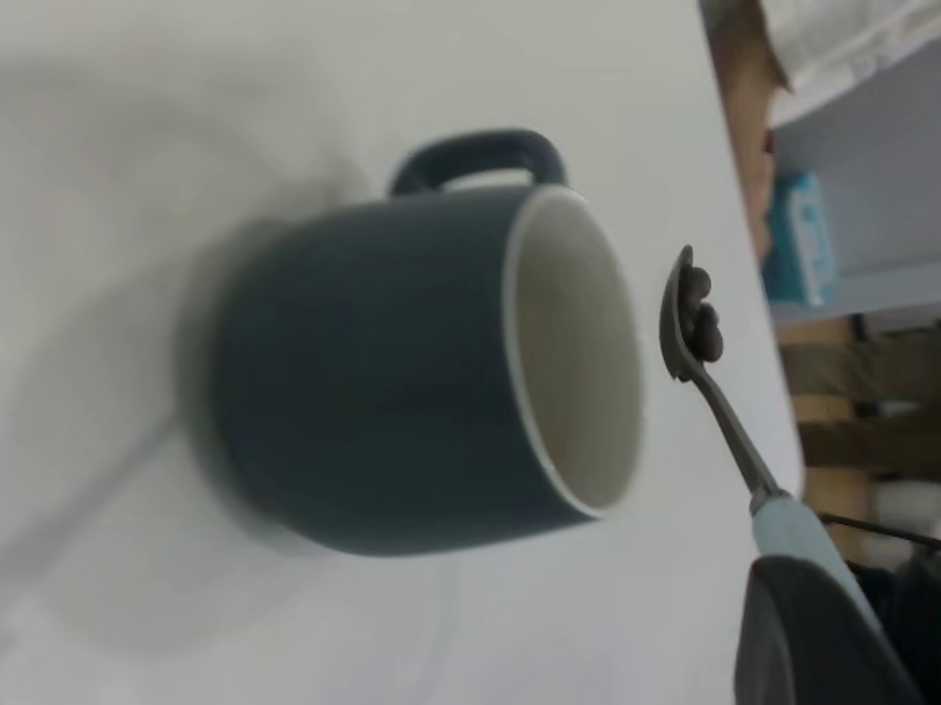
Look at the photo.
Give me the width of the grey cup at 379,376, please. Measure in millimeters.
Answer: ~119 mm
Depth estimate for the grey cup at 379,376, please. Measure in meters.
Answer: ~0.226 m
